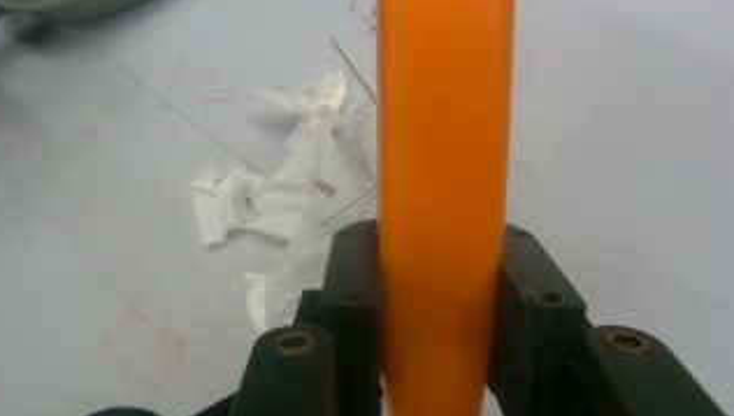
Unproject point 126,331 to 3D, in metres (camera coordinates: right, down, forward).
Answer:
(-0.118, 0.061, 0.248)

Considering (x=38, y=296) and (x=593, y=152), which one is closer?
(x=593, y=152)

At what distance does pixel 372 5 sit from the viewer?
0.971 feet

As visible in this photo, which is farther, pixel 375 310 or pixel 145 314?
pixel 145 314

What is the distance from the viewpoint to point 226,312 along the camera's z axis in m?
0.238

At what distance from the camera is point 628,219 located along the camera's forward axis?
206 millimetres

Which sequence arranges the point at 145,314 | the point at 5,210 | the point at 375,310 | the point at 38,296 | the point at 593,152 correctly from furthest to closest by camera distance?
the point at 5,210 > the point at 38,296 > the point at 145,314 > the point at 593,152 > the point at 375,310

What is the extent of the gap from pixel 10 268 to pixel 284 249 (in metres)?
0.167

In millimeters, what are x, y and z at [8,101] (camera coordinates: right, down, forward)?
(-240, -71, 349)

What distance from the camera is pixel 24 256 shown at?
28.7 cm

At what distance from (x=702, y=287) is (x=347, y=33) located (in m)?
0.218

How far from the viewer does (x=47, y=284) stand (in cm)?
27.5

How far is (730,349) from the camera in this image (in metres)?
0.176

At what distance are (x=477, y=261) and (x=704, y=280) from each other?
0.153m

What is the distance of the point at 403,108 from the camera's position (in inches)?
3.20

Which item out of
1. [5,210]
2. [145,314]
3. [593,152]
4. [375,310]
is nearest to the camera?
[375,310]

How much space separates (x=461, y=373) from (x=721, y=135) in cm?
19.1

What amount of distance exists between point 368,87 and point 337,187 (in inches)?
2.43

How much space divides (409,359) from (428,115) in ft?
0.138

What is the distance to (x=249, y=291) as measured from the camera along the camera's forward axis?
0.784 ft

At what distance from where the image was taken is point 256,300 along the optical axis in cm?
23.6

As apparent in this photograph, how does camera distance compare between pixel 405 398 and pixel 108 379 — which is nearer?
pixel 405 398

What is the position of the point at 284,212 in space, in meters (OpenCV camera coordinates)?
(-0.040, 0.003, 0.250)
